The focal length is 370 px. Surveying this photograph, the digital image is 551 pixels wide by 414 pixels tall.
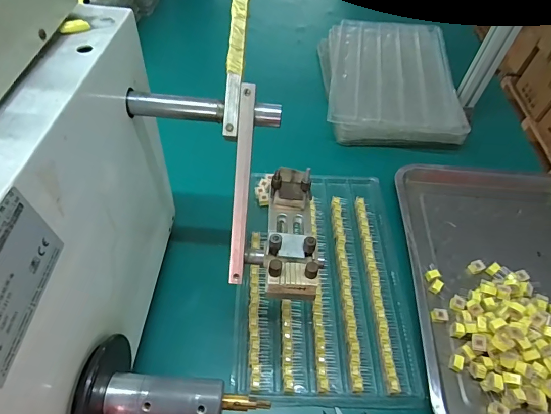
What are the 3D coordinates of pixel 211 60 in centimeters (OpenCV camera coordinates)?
(-15.3, -35.1, 87.5)

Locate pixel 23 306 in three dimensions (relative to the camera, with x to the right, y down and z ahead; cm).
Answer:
(-13.1, 5.2, 19.0)

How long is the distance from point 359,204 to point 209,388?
33.6 cm

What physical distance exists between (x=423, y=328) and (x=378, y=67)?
1.539 ft

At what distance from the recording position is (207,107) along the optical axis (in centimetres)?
30.5

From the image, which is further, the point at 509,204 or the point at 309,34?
the point at 309,34

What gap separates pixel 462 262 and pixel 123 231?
0.419m

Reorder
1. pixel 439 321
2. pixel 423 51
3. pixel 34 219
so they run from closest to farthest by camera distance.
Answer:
1. pixel 34 219
2. pixel 439 321
3. pixel 423 51

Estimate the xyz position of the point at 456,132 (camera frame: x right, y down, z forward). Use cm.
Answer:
(28.2, -11.6, 56.9)

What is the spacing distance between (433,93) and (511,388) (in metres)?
0.456

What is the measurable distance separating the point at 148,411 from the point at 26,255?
0.154 m

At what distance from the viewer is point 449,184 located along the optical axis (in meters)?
0.566

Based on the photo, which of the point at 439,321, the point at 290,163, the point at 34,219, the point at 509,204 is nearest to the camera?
the point at 34,219

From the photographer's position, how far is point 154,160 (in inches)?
15.04

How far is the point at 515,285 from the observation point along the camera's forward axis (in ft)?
1.445

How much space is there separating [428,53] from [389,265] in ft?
1.436

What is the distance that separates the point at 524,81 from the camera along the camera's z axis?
156.3 centimetres

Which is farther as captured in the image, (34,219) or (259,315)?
(259,315)

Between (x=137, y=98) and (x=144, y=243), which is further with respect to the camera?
(x=144, y=243)

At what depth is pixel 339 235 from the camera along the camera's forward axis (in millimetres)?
499

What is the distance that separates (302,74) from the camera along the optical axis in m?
0.806

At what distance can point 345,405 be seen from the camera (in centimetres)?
38.5

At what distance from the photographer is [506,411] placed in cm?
37.4
